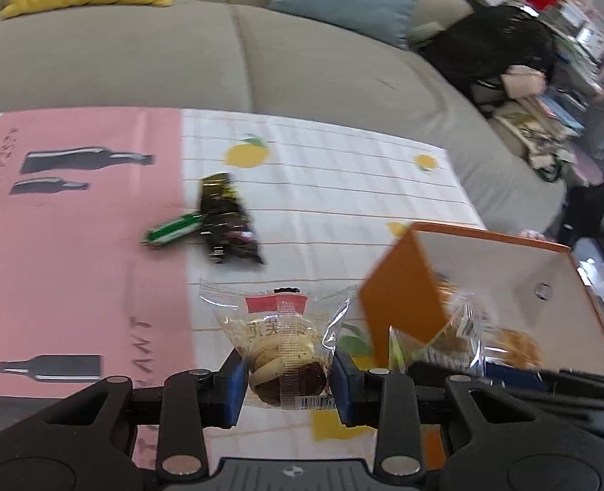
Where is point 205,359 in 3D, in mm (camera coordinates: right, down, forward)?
(-82, 96, 298)

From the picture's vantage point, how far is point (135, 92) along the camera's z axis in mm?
504

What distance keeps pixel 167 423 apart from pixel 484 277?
1.486 feet

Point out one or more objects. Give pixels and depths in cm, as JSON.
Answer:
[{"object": "cookie packet", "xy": [279, 339], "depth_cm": 13.6}]

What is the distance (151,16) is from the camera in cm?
66.3

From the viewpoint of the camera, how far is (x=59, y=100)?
44.4cm

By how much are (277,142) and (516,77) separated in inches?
32.98

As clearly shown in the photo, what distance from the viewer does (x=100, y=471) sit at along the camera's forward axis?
0.166 feet

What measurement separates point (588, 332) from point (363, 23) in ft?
3.243

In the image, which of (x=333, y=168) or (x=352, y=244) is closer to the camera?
(x=352, y=244)

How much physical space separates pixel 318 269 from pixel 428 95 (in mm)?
647

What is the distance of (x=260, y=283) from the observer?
36.4cm

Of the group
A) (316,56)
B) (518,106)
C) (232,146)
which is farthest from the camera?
(518,106)

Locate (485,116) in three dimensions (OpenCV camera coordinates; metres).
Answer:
(0.551, -0.393, 0.978)

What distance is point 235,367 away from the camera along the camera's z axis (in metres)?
0.117

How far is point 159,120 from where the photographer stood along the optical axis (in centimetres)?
47.5

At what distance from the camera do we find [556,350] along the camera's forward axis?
41.6 cm
